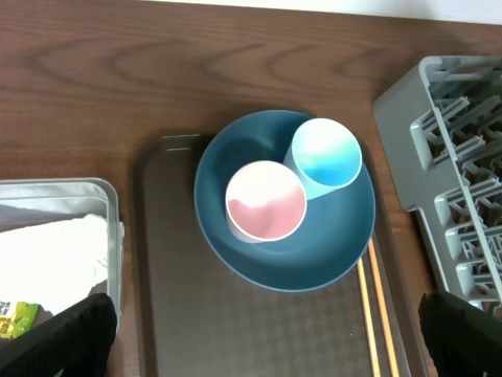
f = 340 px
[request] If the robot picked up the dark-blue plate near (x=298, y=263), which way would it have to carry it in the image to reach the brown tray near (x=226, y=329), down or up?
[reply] down
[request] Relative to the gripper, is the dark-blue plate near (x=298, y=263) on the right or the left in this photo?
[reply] right
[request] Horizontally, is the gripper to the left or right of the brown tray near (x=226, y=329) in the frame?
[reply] right
